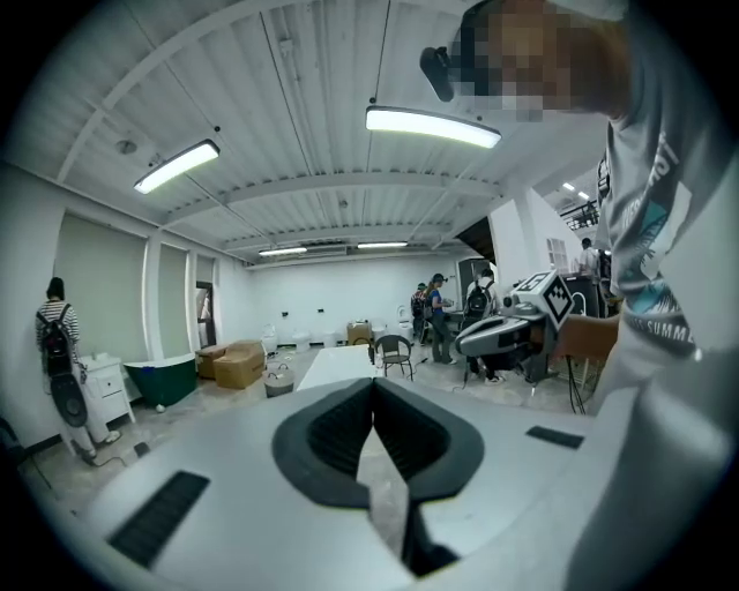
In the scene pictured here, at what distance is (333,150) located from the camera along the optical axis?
153.2 cm

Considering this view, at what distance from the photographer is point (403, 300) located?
5017mm

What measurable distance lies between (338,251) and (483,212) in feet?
11.165

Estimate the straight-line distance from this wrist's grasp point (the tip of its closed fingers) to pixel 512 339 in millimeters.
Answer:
184

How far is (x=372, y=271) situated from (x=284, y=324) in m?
2.998

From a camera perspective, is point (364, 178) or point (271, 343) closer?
point (364, 178)

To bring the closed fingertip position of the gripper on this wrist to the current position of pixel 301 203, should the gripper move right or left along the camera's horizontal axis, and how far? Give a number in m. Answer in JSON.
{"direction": "left", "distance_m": 1.108}

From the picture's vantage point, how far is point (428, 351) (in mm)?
3644

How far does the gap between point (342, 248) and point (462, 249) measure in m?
3.468

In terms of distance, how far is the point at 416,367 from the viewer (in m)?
2.851

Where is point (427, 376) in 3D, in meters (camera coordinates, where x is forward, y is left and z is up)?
(2.447, -0.887, -1.275)

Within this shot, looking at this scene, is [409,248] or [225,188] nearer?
[225,188]

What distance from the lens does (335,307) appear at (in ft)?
15.954

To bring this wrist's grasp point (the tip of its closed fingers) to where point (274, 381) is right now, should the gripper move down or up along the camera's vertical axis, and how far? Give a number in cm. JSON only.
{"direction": "down", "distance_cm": 103.0}

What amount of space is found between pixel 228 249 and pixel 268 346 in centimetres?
269.4

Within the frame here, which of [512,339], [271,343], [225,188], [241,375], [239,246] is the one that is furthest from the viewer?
[271,343]

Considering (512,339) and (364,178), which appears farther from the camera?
(364,178)

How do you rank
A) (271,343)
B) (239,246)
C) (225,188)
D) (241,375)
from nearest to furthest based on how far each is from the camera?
(225,188) < (241,375) < (239,246) < (271,343)

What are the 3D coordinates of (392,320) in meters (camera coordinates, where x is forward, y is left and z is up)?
(4.983, -0.641, -0.768)

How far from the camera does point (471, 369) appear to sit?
2180 mm

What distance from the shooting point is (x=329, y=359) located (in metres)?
2.064

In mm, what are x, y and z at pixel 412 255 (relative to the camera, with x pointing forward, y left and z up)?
(5000, -1268, 1136)

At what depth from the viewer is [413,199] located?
268.9cm

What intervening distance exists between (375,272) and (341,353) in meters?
3.098

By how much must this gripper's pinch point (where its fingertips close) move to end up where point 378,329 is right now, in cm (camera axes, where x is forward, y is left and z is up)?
(464.3, -22.0, -93.7)

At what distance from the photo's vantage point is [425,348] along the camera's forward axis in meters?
3.882

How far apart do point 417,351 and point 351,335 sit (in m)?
1.721
